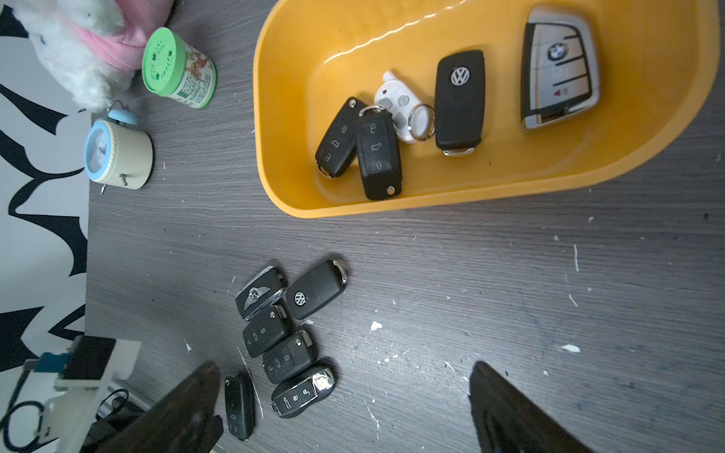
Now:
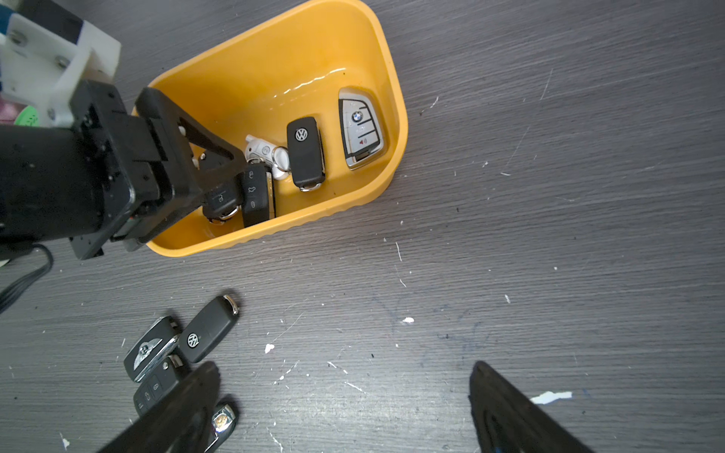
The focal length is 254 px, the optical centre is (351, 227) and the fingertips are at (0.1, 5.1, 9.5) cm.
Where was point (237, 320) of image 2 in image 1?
[345, 289]
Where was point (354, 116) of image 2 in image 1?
[551, 50]
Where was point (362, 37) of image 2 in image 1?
out of view
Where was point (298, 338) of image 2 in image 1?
[411, 325]
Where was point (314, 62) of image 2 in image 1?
out of view
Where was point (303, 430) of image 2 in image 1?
[404, 418]
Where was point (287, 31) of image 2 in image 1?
out of view
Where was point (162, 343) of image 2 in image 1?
[270, 292]
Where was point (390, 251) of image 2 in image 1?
[562, 255]
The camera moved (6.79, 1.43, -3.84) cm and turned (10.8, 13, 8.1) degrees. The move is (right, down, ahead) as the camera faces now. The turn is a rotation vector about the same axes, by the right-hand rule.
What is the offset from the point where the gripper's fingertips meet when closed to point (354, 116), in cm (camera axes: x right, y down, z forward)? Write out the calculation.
Match in image 1: (551, 50)
Lens distortion: small
Corrected for the turn = (551, 50) rotated by (-10.8, -13, -8.1) degrees = (439, 112)
Disparity in x = 439 − 354 = 85 px
Pixels from centre = 439 − 351 = 88 px
Depth = (focal length × move right − pixels from centre × move ahead) ÷ disparity = (254 × 6.79 − 88 × (-3.84)) ÷ 85 = (1724.66 − (-337.92)) ÷ 85 = 2062.58 ÷ 85 = 24.3 cm
Right of the camera ≈ 0.2 cm
Down from the camera ≈ -9.9 cm
From the fingertips = (right, down, depth) − fingertips = (0.2, -9.9, 24.3) − (0.1, 5.1, 9.5) = (0.1, -15.0, 14.8) cm
Would closing now pinch that exact spot? no
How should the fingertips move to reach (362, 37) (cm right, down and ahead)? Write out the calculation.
Match in image 1: out of view, so can't triangulate
Estimated depth ≈ 22.1 cm
Right of the camera ≈ 0.9 cm
Down from the camera ≈ -15.4 cm
From the fingertips = (right, down, depth) − fingertips = (0.9, -15.4, 22.1) − (0.1, 5.1, 9.5) = (0.8, -20.5, 12.6) cm
Would closing now pinch that exact spot? no
